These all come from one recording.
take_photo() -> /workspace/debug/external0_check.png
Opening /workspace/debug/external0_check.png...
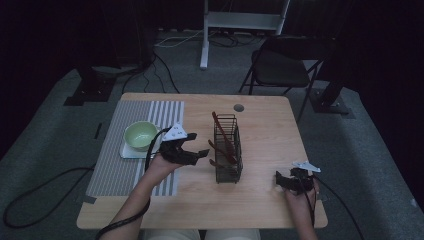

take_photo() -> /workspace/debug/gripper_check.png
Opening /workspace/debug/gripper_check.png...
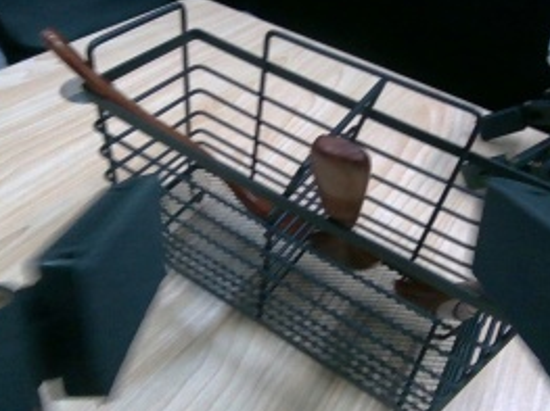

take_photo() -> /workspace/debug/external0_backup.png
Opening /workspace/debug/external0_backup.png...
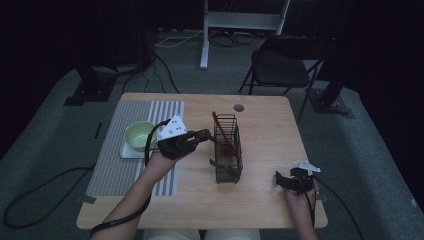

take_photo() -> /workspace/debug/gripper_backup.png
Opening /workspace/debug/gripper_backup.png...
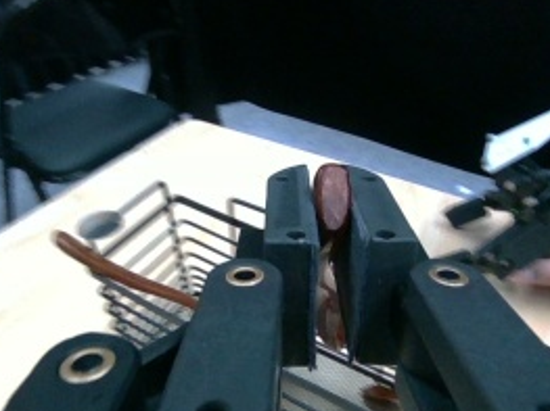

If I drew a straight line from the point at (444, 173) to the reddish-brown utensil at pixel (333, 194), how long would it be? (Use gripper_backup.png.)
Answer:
approximately 1366 mm
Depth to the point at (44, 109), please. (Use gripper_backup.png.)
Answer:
approximately 1091 mm
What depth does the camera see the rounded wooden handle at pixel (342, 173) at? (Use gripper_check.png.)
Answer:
approximately 117 mm
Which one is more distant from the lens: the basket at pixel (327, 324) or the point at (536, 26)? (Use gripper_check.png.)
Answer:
the point at (536, 26)
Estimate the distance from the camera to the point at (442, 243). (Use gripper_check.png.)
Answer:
approximately 341 mm
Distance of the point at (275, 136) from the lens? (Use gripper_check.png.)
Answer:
approximately 404 mm
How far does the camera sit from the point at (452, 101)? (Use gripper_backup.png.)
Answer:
approximately 1172 mm
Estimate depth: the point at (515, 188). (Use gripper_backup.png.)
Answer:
approximately 364 mm
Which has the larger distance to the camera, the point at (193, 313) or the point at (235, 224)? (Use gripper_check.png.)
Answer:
the point at (235, 224)
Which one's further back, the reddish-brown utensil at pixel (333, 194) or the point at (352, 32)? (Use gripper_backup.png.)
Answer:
the point at (352, 32)
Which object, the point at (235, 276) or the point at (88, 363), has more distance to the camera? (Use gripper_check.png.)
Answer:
the point at (235, 276)
